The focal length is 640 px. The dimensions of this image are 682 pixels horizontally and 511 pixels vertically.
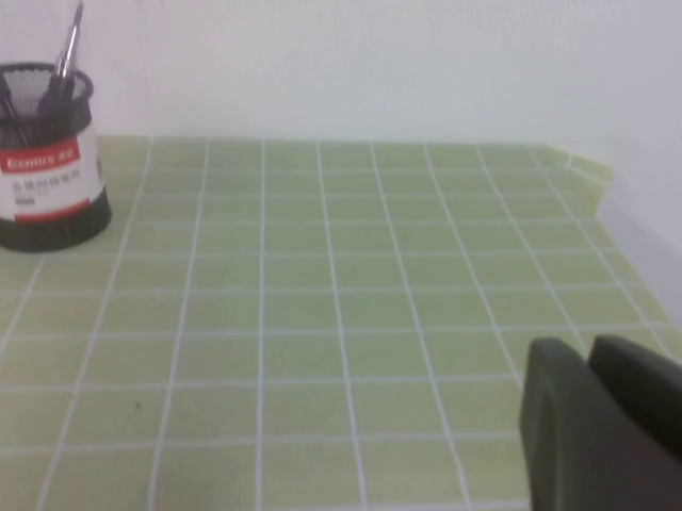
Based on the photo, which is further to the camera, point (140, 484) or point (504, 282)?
point (504, 282)

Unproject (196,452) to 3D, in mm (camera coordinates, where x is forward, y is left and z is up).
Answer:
(327, 69, -97)

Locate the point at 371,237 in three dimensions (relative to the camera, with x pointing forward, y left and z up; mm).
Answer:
(498, -31, 19)

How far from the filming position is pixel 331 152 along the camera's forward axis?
1.977 feet

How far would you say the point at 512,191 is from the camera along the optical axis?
567 mm

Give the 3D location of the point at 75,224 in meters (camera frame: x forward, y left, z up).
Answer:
(0.445, 0.177, 0.027)

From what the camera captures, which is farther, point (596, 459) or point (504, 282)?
point (504, 282)

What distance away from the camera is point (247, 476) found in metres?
0.318

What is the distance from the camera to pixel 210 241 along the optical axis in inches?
18.91

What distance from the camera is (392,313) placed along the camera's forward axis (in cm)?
42.7

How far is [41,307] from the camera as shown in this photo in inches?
16.02

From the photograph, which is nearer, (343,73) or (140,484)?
(140,484)

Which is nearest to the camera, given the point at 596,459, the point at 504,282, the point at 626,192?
the point at 596,459

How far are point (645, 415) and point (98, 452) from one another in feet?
0.966

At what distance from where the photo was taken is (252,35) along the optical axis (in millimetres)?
557

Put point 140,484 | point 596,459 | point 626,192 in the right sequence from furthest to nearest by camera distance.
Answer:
point 626,192 → point 140,484 → point 596,459

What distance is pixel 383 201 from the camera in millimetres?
543

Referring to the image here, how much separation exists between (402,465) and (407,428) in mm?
24

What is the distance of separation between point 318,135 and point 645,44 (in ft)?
0.985

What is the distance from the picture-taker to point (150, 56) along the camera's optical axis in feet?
1.848

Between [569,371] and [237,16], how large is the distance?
0.515 meters

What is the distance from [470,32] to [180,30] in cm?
25.0

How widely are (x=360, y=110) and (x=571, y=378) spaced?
524 mm
